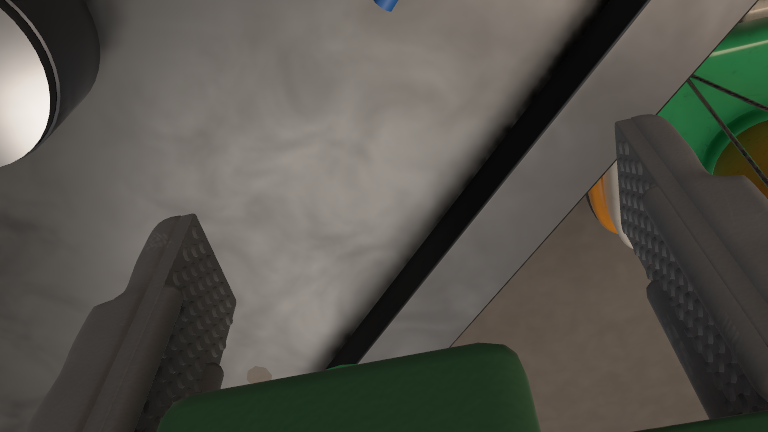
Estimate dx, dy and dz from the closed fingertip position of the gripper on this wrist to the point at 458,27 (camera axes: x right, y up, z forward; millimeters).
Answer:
(37, 110, 237)

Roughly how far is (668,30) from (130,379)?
334 mm

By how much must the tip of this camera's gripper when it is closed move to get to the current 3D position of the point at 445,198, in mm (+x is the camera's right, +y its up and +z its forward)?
(36, 12, 300)

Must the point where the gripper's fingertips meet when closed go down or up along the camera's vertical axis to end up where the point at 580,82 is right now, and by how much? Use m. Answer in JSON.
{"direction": "up", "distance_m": 0.074}

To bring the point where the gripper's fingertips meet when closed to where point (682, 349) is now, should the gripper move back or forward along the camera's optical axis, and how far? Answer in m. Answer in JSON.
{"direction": "back", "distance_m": 0.039}

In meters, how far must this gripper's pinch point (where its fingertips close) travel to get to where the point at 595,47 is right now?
0.262

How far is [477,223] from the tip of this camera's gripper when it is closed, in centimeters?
26.8

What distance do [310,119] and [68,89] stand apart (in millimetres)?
138

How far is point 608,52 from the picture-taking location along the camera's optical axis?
0.363 metres

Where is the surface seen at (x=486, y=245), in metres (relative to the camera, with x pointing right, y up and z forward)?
(0.065, -0.019, 0.430)

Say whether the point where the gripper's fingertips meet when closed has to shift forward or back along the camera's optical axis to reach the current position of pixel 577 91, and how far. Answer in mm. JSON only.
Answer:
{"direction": "forward", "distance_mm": 216}

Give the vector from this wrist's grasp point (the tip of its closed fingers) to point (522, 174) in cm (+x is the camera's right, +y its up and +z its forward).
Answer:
(7.6, 2.5, 24.4)

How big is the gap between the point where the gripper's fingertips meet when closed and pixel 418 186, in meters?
0.296

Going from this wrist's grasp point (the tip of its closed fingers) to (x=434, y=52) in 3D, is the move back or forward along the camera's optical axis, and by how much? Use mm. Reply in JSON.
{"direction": "forward", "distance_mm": 245}

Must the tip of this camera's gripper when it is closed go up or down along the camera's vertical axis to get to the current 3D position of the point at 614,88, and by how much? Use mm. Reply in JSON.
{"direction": "up", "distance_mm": 71}

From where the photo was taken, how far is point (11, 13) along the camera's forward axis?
1.066 ft

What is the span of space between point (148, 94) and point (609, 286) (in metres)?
1.382

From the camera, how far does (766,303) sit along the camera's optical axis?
93 millimetres

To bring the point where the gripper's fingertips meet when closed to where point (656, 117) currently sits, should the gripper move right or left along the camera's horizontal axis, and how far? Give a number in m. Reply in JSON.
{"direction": "right", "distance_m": 0.051}

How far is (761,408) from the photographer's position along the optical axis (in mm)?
94
